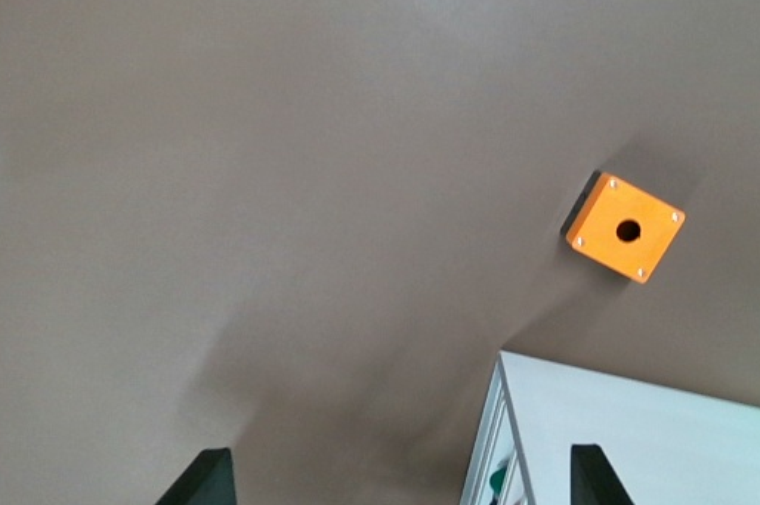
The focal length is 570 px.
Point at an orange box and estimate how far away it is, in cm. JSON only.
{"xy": [624, 228], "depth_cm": 51.2}
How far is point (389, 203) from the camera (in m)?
0.569
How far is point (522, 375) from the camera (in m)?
0.545
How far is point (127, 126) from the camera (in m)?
0.558
